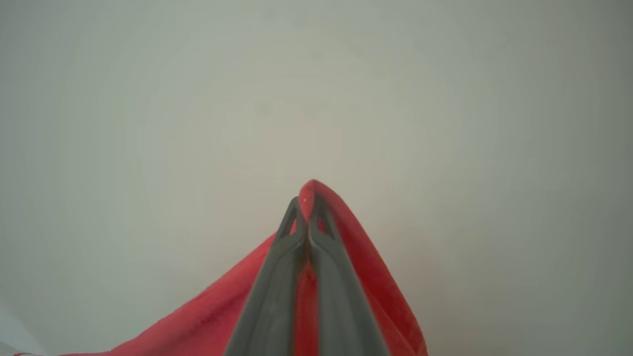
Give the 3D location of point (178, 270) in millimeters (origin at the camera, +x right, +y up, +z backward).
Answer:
(-301, -156, -514)

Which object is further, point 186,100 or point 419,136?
point 186,100

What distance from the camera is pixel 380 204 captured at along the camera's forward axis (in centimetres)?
36.4

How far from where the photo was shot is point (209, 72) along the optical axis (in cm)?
38.0

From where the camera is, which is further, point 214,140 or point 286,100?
point 214,140

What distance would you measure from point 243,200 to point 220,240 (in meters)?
0.105

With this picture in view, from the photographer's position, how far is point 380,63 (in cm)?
32.0

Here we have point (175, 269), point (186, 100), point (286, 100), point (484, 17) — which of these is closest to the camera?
point (484, 17)

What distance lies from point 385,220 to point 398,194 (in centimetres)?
4.3

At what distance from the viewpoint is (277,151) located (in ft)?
1.305

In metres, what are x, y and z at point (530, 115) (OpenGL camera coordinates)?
(0.205, 0.080, -0.226)

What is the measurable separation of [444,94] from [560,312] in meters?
0.277

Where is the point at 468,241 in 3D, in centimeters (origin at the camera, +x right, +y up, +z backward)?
(15.9, -4.6, -25.2)

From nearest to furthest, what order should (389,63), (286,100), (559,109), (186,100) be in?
(559,109), (389,63), (286,100), (186,100)

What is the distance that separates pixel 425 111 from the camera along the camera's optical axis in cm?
31.7

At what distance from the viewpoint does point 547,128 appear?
0.682ft

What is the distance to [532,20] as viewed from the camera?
22.3 centimetres

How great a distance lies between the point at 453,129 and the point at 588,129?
132 millimetres

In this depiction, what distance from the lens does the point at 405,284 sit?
0.961ft

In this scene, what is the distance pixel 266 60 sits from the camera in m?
0.354

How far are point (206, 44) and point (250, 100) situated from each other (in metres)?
0.109

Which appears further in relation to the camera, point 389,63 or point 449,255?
point 389,63

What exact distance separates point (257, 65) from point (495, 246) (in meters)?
0.387
